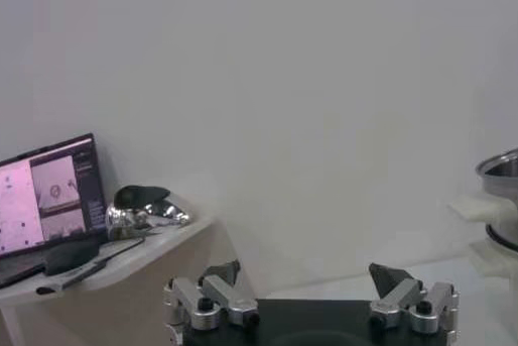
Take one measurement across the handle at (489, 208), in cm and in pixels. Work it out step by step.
Actual size ≈ 6.4 cm
Edge pixels: (450, 208), (516, 208)
Apparent size = 516 − 450 = 66 px
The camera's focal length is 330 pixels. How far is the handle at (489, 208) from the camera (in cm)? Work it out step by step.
Distance = focal length × actual size ÷ apparent size = 330 × 6.4 ÷ 66 = 32.0 cm
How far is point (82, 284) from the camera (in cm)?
43.5
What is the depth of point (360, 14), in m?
0.655
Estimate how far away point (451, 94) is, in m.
0.641
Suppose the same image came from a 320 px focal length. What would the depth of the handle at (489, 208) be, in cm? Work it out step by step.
Distance = focal length × actual size ÷ apparent size = 320 × 6.4 ÷ 66 = 31.0 cm
